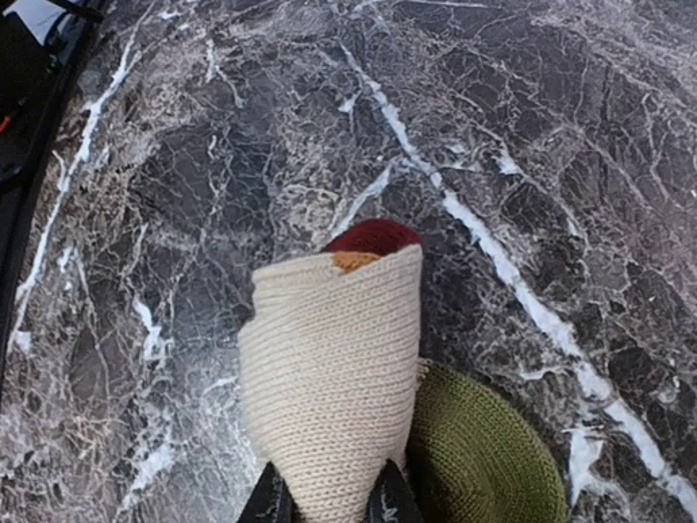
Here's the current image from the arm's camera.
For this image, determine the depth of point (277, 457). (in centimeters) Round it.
8 centimeters
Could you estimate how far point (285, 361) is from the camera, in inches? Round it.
4 inches
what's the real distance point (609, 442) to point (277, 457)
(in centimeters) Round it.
8 centimeters
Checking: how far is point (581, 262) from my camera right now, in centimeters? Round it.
13 centimeters
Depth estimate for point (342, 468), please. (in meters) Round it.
0.08 meters
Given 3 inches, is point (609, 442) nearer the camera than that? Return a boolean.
false
